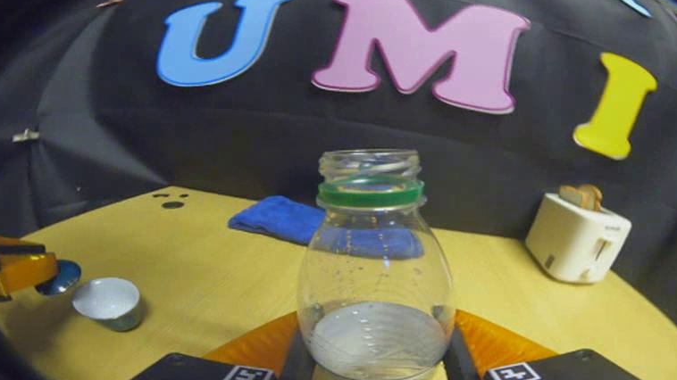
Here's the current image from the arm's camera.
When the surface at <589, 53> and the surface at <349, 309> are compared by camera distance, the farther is the surface at <589, 53>.
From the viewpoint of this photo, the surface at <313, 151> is 61 cm away.
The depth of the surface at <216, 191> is 72 cm.
